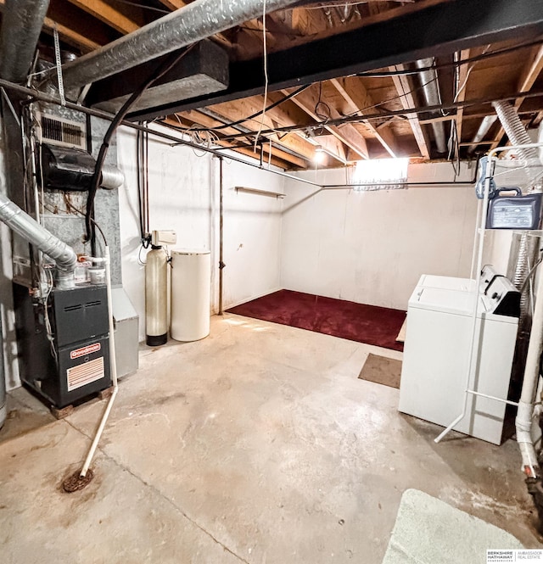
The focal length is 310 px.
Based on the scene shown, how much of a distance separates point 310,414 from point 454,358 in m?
1.07

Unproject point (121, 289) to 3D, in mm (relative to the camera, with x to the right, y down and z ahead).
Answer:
(-1363, 70, 2811)

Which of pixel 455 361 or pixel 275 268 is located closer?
pixel 455 361

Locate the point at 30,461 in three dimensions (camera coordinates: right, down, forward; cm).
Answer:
(-137, 102, 175)

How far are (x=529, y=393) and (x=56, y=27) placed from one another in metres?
3.31

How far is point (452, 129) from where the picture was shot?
3.13 metres

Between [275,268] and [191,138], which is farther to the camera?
[275,268]

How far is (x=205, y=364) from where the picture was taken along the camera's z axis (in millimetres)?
3004

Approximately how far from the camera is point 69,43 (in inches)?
81.3

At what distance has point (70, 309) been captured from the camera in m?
2.07

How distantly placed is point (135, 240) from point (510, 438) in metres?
3.57

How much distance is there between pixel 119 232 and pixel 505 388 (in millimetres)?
3230

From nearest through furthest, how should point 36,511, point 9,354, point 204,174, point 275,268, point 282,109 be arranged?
point 36,511 < point 9,354 < point 282,109 < point 204,174 < point 275,268

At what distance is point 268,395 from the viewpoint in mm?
2521

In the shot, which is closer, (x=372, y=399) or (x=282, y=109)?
(x=372, y=399)

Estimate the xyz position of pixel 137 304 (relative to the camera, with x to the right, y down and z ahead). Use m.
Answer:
(-1.45, 0.25, 3.35)

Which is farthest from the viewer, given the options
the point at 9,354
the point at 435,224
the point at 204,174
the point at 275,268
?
the point at 275,268

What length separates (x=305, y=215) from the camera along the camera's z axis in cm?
587

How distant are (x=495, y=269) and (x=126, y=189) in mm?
4034

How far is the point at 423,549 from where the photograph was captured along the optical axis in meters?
1.35

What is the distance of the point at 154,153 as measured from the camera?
11.0 feet

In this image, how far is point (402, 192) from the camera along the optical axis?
4941 millimetres

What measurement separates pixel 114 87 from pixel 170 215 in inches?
64.3
